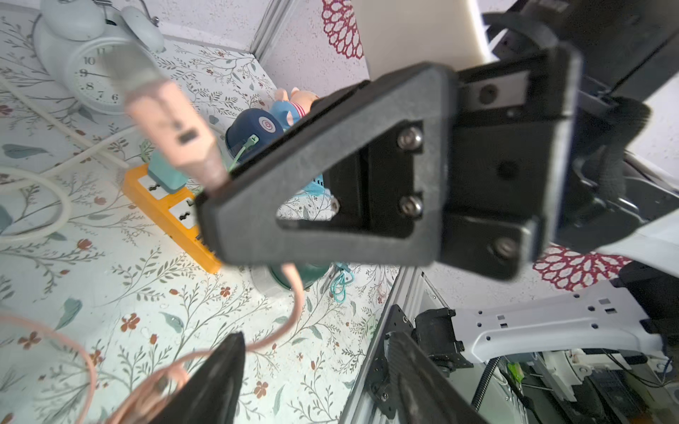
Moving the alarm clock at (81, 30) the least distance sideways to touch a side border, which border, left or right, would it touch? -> left
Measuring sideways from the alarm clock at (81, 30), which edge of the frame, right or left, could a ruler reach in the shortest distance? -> left
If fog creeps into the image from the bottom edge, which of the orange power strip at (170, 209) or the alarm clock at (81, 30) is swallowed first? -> the orange power strip
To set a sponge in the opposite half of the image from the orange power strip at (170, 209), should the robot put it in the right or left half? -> right
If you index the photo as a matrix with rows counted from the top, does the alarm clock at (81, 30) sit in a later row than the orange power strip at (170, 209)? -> no
